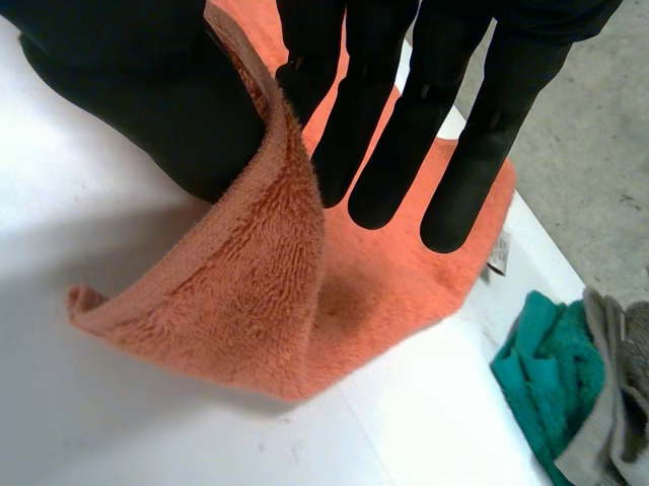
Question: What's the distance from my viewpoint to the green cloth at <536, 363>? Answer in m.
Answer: Around 0.250 m

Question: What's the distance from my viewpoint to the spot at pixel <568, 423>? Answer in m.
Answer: Around 0.241 m

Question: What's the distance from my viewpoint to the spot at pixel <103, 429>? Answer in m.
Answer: Around 0.112 m

